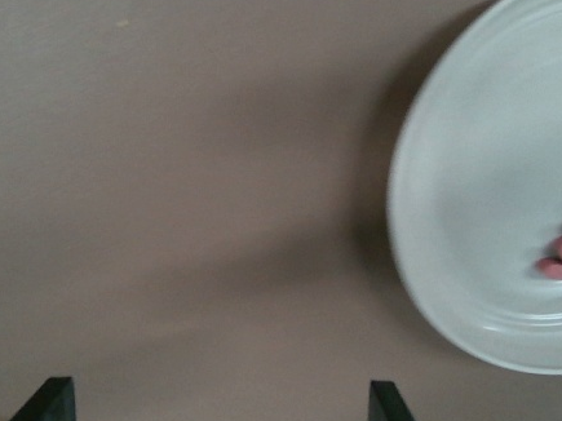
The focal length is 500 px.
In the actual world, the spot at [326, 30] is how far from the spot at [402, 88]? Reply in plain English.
Measured in 3D, the distance from the spot at [326, 30] to the spot at [402, 88] is 44 millimeters.

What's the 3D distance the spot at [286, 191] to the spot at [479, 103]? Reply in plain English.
The Euclidean distance from the spot at [286, 191] to the spot at [479, 103] measures 98 millimeters.

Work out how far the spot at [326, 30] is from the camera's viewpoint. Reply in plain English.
The distance between the lens and the spot at [326, 30] is 223 millimeters.

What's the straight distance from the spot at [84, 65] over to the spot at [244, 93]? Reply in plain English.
The direct distance between the spot at [84, 65] and the spot at [244, 93] works out to 72 millimeters.

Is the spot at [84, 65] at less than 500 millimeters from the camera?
yes

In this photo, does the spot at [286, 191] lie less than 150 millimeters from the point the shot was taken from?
no

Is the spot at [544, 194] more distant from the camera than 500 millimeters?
no

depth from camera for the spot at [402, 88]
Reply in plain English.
The spot at [402, 88] has a depth from the camera of 234 millimeters.

